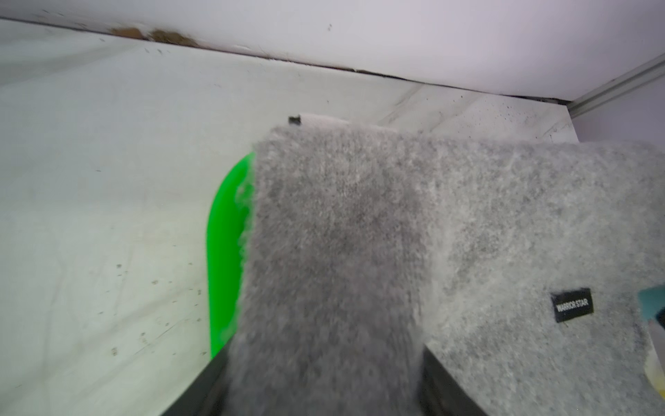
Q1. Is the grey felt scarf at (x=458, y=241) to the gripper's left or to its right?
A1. Right.

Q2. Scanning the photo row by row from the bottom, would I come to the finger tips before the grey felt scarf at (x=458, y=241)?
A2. Yes.

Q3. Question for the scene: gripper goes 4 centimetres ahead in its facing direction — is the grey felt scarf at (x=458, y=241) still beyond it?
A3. No.

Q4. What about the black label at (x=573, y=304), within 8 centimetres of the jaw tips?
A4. No.

